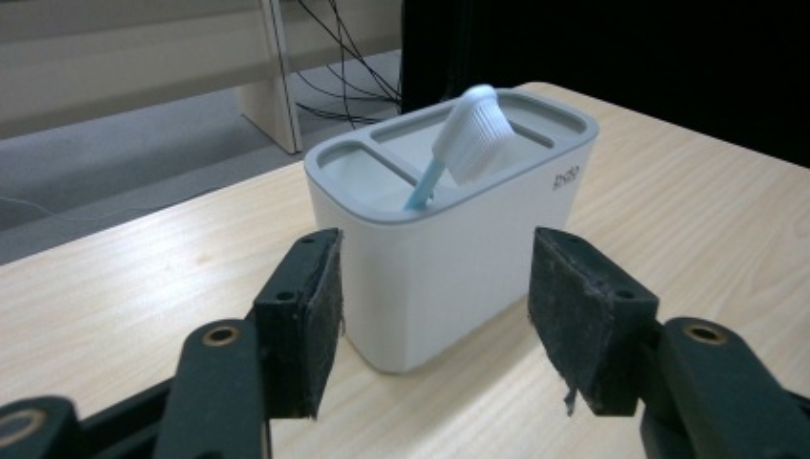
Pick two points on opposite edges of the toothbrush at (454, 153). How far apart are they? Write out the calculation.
Physical size ≈ 2.0 cm
Endpoints: (437, 139), (480, 174)
Size in the image = √((480 − 437)² + (174 − 139)²) = 55 px
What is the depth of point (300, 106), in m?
1.962
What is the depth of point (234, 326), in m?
0.070
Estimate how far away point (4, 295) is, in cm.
27.2
